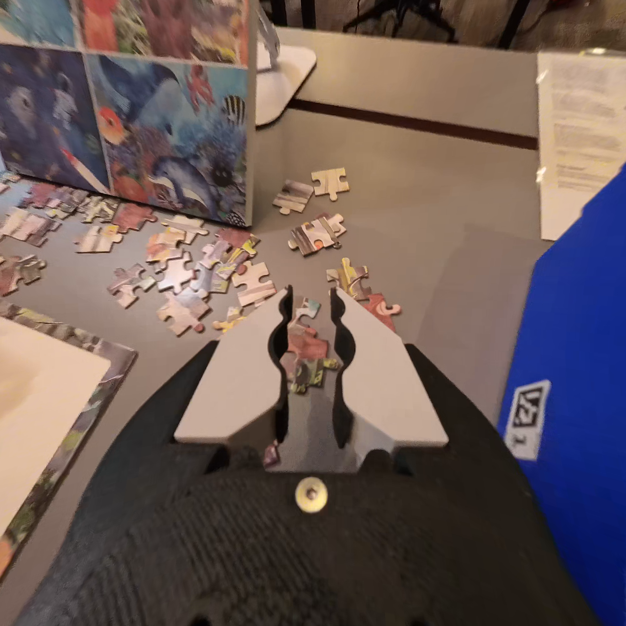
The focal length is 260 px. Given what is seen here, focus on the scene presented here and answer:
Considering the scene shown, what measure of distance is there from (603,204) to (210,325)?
0.850 feet

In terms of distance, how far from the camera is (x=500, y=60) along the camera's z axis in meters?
0.320

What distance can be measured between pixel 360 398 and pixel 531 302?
18.5cm

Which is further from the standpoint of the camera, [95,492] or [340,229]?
[340,229]

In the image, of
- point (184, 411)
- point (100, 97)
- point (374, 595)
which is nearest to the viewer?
point (374, 595)

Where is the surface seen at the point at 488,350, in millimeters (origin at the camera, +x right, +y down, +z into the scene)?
(125, 27, 187)

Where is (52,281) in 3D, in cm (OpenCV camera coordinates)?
(-23.6, -2.8, 23.8)

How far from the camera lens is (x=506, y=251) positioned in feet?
0.711

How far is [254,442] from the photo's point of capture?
0.223 feet

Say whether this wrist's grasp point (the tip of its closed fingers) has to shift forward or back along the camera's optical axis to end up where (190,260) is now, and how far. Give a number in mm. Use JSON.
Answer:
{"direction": "forward", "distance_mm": 84}

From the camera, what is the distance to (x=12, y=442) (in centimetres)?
18.4

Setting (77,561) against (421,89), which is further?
(421,89)

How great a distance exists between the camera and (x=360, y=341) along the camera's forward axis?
0.094 m

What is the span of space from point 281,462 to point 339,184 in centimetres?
24.5

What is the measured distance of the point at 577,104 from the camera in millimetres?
276

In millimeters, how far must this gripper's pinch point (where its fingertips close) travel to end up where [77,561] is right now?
128

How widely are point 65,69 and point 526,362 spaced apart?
1.388 feet

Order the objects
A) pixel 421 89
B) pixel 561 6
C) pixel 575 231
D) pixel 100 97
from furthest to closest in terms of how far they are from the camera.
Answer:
pixel 561 6
pixel 421 89
pixel 100 97
pixel 575 231

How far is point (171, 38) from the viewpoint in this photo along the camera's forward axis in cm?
19.0

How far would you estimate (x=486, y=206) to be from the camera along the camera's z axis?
0.776 ft

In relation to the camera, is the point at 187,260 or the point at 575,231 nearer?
the point at 575,231

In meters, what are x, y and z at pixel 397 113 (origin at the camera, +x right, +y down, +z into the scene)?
(0.096, -0.225, 0.296)

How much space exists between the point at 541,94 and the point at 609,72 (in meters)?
0.086

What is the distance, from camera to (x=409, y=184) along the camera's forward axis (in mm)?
253

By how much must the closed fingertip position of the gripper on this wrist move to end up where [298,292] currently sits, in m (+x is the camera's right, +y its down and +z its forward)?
(-0.012, -0.002, 0.064)

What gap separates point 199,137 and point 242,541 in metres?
0.264

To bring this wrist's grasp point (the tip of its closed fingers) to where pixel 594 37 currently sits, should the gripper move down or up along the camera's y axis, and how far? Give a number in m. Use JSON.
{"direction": "up", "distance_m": 1.567}
